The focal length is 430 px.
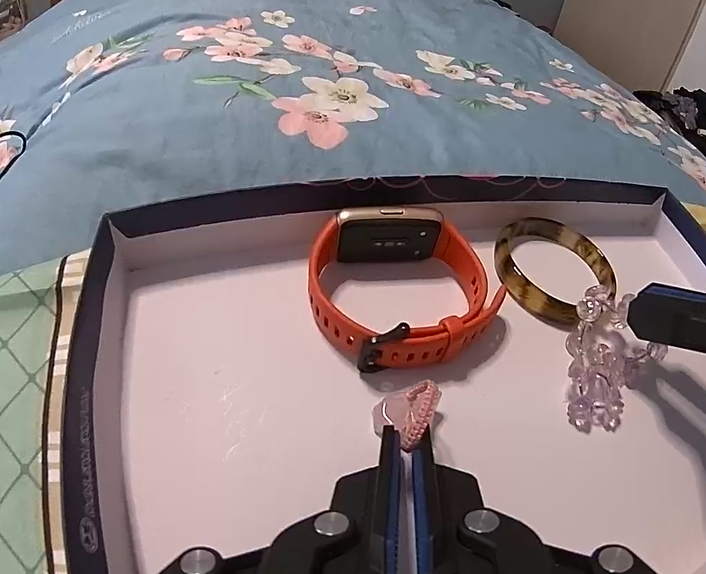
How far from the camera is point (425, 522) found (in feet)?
0.249

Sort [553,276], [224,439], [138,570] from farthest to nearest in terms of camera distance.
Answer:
[553,276], [224,439], [138,570]

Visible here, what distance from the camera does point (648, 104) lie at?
1.278 metres

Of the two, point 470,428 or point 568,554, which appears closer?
point 568,554

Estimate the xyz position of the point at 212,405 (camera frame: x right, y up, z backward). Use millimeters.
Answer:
(-47, -37, -132)

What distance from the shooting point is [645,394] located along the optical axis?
146 mm

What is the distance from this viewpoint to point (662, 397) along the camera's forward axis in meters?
0.146

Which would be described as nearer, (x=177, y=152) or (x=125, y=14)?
(x=177, y=152)

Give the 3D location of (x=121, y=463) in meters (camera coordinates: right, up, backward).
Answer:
(-0.075, -0.053, -0.114)

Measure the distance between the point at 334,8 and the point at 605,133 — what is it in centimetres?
64.1

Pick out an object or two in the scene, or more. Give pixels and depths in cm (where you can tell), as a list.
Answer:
- white tray [188, 365]: 14.0 cm
- clear bead bracelet [596, 372]
- orange smartwatch [322, 274]
- blue floral duvet [258, 84]: 39.4 cm
- brown mottled bangle [539, 227]
- pink stone [410, 407]: 12.0 cm

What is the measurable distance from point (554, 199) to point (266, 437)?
0.560ft

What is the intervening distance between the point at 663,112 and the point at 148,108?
1671mm

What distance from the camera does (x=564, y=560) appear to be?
0.210ft

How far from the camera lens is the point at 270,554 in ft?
0.220

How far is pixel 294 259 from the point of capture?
0.175 meters

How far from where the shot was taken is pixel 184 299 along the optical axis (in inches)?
6.22

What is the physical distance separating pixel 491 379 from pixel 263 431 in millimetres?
81
